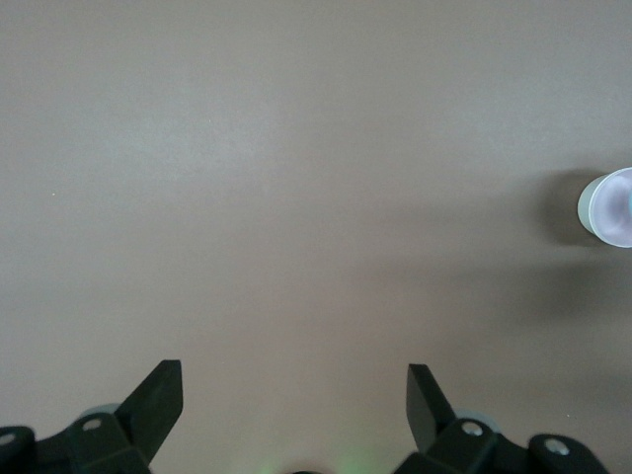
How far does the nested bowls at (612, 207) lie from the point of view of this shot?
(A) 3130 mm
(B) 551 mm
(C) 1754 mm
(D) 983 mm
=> (B) 551 mm
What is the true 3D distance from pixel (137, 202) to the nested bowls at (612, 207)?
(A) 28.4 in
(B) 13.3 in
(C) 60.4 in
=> (A) 28.4 in
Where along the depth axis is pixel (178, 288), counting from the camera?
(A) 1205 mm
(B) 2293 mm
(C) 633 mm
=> (C) 633 mm
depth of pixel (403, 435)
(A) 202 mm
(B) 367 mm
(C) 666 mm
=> (C) 666 mm
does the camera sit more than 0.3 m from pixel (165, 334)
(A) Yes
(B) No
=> (A) Yes
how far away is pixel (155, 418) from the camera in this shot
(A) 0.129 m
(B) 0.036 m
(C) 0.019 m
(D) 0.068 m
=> (A) 0.129 m
